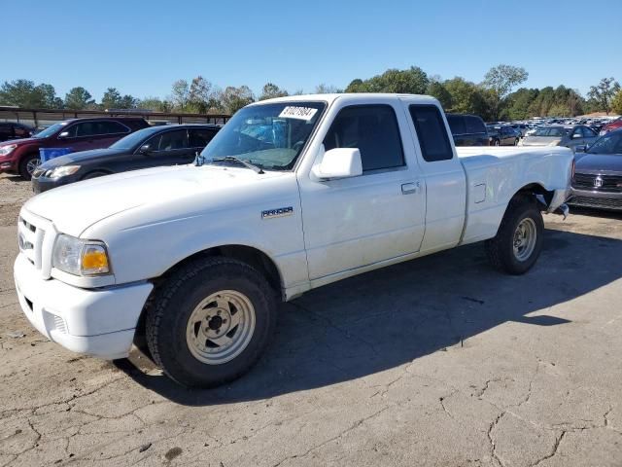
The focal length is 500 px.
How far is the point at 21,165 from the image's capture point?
13961mm

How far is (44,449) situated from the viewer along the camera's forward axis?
2.70m

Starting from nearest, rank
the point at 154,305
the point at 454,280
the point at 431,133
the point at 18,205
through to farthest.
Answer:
the point at 154,305 < the point at 431,133 < the point at 454,280 < the point at 18,205

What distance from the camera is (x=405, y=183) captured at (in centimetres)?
417

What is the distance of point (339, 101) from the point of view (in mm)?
3943

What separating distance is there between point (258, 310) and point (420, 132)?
7.33 feet

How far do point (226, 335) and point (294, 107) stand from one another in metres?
1.92

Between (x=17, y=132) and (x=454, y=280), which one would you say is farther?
(x=17, y=132)

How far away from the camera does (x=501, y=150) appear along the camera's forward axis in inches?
224

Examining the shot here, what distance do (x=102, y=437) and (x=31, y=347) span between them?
5.06 feet

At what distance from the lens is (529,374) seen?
3.43m

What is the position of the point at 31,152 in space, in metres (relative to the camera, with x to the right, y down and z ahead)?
(-7.82, -2.27, 13.86)

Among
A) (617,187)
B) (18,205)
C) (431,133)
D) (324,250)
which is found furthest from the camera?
(18,205)

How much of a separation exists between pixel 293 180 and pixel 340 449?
1799mm

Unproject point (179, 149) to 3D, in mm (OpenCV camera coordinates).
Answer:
(-2591, -1654, 9742)

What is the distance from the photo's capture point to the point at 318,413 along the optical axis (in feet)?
9.89

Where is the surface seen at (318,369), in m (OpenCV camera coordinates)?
(0.05, 0.97, 3.55)

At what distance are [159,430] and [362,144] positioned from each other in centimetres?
256

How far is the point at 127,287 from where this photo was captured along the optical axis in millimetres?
2867

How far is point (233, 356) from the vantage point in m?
3.35

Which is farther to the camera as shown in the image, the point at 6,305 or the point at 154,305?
the point at 6,305

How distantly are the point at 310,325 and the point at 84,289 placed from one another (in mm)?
2017

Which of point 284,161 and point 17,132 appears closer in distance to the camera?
point 284,161
